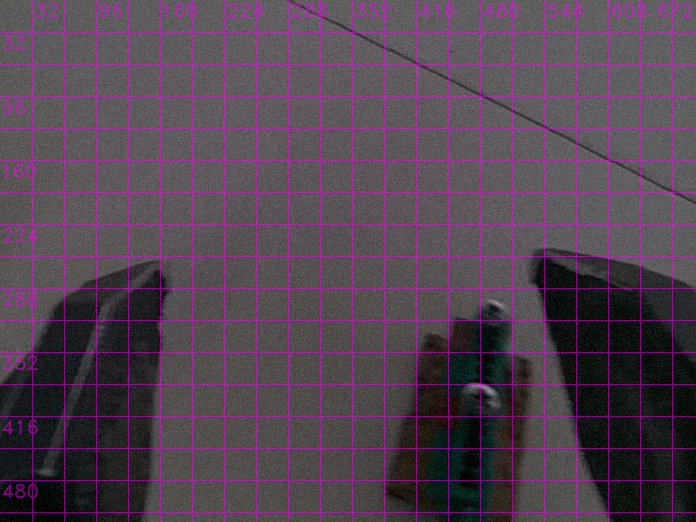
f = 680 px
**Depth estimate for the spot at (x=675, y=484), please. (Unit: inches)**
2.8 inches.

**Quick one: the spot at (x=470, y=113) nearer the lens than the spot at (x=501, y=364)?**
Nope.

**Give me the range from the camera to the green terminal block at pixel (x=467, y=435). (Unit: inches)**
6.2 inches.

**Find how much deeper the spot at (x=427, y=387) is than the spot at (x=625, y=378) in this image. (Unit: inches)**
3.6 inches.

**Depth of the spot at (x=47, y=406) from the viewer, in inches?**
2.4 inches.

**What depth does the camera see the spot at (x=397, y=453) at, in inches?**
6.4 inches.

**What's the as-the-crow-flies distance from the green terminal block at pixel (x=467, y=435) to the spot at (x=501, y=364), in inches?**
0.8 inches.

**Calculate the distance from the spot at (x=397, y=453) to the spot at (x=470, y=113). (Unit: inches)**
5.0 inches.

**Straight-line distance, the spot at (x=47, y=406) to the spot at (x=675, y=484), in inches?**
2.4 inches.

